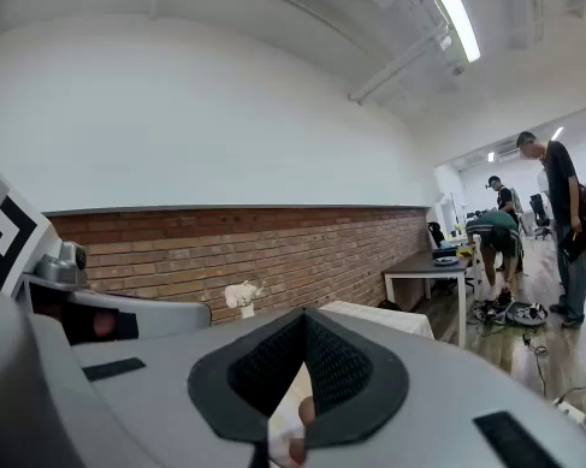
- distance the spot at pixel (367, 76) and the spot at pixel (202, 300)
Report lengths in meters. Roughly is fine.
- 3.02 meters
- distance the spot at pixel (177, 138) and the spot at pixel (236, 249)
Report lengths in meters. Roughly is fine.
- 0.71 meters
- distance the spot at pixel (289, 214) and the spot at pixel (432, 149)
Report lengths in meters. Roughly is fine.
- 3.02 meters
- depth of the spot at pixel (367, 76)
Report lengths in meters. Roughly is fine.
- 1.81 meters
